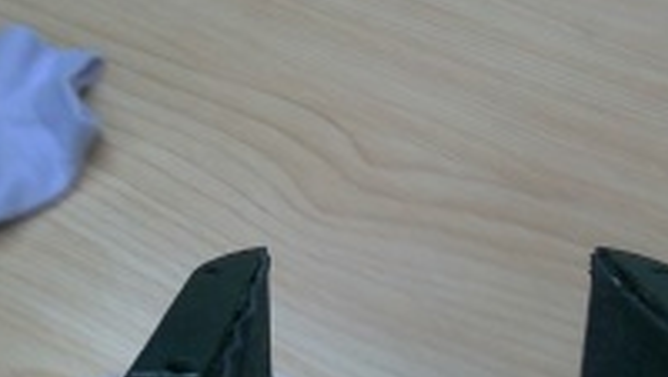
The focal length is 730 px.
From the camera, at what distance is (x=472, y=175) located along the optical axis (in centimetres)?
23.4

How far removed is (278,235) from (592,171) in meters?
0.102

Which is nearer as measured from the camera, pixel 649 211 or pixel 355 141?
pixel 649 211

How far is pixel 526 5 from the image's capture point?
0.292 metres

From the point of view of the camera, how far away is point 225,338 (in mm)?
79

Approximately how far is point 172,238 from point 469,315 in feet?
0.317

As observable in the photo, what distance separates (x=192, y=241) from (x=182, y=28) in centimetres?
11.5

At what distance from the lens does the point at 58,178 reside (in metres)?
0.252

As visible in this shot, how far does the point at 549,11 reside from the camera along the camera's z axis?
28.7 cm

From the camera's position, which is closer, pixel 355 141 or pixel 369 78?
pixel 355 141

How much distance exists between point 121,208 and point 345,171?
0.075m

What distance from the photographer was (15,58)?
0.288 meters

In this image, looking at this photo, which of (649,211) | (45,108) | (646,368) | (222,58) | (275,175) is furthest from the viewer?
(222,58)

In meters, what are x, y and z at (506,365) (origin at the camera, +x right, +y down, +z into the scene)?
(0.046, 0.047, 0.187)

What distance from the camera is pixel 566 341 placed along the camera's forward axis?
0.190m

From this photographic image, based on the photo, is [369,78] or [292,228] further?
[369,78]

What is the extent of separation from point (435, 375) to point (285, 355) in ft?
0.137

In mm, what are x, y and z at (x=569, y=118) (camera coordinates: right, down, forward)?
(80, -24, 247)

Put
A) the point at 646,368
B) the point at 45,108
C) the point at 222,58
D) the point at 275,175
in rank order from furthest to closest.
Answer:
the point at 222,58
the point at 45,108
the point at 275,175
the point at 646,368

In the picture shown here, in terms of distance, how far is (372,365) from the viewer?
0.633 feet

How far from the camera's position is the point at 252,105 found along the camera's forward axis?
0.271 metres

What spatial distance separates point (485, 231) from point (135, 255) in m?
0.109

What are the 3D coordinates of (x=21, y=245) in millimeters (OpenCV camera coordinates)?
(-101, 19, 239)
